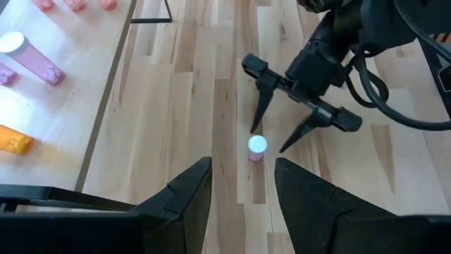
the white cap located at (257,144) lateral side vs the fingertips	right
sideways offset of the pink bottle located at (52,77) from fingertips (mm; positive means left)	+318
hand-cam up/down offset from the gripper axis to the pink bottle located at (52,77) (mm; use signs: + is up)	+4
TCP approach distance the white cap located at (257,144) (mm)	202
depth of the pink bottle located at (52,77) (mm)	397
